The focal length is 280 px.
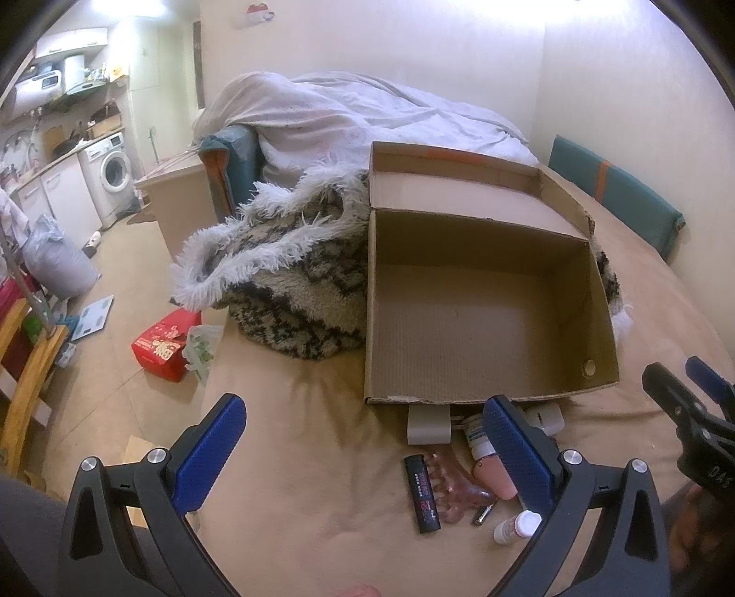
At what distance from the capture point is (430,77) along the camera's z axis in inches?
47.40

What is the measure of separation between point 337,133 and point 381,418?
0.504 metres

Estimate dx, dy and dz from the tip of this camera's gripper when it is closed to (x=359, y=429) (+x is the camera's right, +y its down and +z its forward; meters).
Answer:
(-0.006, 0.084, 0.140)

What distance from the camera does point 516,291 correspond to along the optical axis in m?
0.356

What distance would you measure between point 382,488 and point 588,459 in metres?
0.254

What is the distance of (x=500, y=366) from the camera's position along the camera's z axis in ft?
1.038

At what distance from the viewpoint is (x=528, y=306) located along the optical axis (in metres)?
0.349

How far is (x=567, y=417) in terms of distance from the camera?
0.271m

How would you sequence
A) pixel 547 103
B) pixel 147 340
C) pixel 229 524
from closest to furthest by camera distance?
pixel 229 524, pixel 147 340, pixel 547 103

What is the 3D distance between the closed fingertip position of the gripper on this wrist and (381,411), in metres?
0.172

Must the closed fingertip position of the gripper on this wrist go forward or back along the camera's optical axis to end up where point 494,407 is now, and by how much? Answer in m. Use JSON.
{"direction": "back", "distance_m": 0.033}

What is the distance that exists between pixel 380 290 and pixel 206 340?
0.575 m

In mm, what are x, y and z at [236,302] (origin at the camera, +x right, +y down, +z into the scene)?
(-162, -11, 330)

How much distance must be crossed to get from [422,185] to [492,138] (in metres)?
1.031

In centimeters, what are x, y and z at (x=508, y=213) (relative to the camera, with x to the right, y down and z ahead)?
(17.2, -11.8, 29.5)

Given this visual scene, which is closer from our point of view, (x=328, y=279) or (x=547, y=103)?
(x=328, y=279)

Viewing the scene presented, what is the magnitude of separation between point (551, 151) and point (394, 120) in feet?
3.219

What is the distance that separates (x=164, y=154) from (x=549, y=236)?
3324 mm

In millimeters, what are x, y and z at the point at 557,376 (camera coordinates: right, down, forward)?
(257, 86, 309)

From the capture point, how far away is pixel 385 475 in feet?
0.778

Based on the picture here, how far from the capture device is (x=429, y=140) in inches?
34.12

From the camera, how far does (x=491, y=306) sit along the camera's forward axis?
13.66 inches

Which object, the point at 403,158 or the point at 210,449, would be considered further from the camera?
the point at 403,158

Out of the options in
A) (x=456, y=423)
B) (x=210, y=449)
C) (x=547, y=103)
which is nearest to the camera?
(x=210, y=449)

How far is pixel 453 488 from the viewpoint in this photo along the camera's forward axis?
22.6 centimetres

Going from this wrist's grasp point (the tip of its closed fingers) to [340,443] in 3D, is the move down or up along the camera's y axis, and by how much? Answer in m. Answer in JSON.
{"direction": "down", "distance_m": 0.096}

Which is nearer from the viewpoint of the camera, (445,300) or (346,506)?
(346,506)
